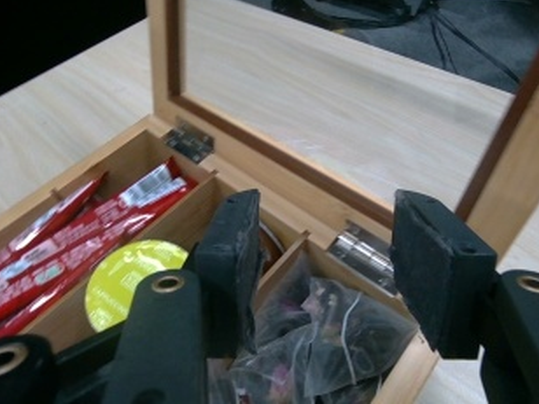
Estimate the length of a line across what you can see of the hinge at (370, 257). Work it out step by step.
Real size ≈ 1.8 cm
Edges: (361, 272), (382, 240)
Size in pixels = √((382 − 361)² + (272 − 240)²) = 38 px
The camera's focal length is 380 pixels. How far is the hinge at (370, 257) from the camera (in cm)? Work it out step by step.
Depth = focal length × real size / size in pixels = 380 × 1.8 / 38 = 18.0 cm
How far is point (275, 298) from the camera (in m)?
0.188
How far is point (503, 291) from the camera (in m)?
0.065
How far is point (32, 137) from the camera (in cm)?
37.4
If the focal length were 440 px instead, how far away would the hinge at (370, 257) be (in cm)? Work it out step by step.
Depth = focal length × real size / size in pixels = 440 × 1.8 / 38 = 20.8 cm
